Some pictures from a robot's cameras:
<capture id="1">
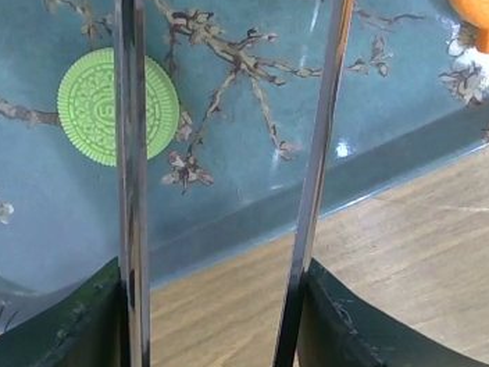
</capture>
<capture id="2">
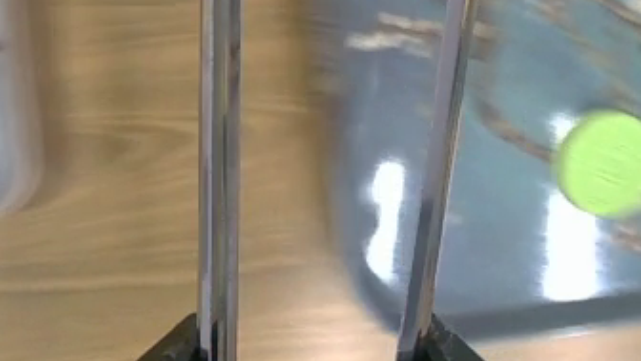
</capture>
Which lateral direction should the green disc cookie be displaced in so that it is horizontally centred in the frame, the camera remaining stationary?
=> Left.
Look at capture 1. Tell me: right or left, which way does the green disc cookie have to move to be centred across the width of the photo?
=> Right.
